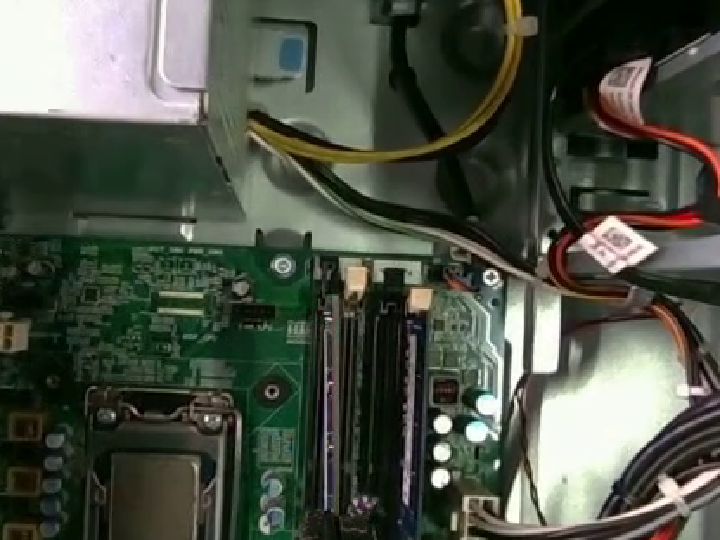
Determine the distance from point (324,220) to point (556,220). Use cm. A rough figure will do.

8 centimetres

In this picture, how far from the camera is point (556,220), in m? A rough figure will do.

0.25 metres

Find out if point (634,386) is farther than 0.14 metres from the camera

Yes

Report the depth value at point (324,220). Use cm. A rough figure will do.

25 centimetres

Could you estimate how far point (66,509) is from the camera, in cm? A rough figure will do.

22 centimetres

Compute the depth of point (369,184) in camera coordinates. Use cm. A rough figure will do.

25 centimetres

